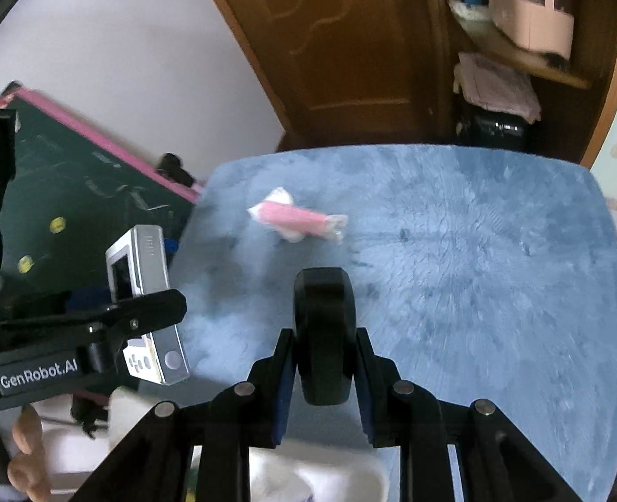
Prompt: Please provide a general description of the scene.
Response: The photo shows an indoor setting with a blue surface, behind which stand brown wooden furniture and a pale wall. A dark green board with a pink edge is at the left, near a black arm labelled "GenRobot.AI" and a silver-and-white device. A white container is partly visible at the bottom.

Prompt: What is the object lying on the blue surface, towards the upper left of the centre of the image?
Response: It is a small pink item with white, wrapper-like ends.

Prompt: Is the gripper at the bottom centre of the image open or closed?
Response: The gripper is closed around a black, rounded object.

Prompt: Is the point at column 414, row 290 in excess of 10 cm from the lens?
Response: Yes

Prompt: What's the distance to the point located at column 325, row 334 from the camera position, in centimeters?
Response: 9.3 cm from the camera.

